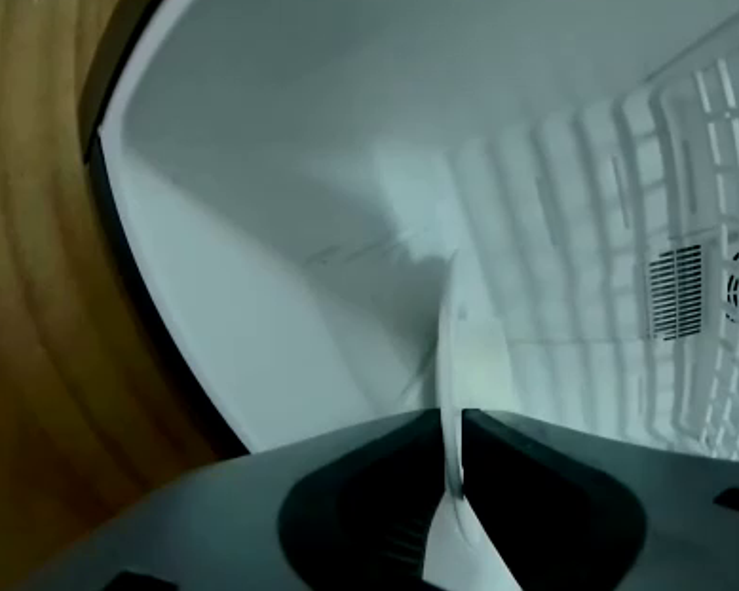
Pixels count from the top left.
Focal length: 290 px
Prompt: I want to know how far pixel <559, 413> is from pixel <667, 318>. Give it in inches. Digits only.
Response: 5.9

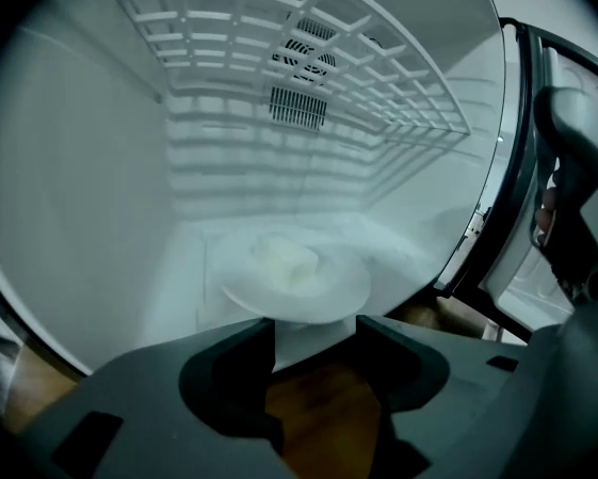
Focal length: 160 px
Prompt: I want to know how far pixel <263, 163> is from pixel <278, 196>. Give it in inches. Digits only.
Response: 2.2

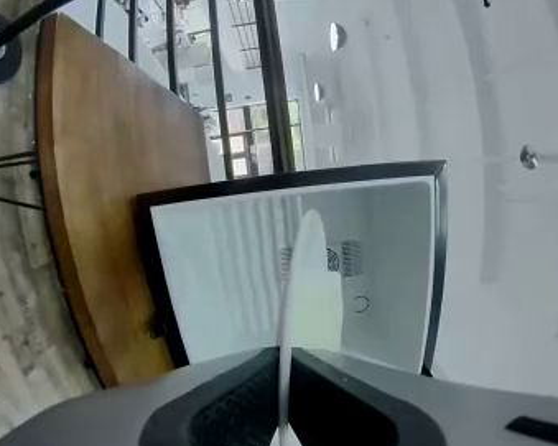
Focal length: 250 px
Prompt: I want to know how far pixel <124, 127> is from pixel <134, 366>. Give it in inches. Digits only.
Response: 19.0

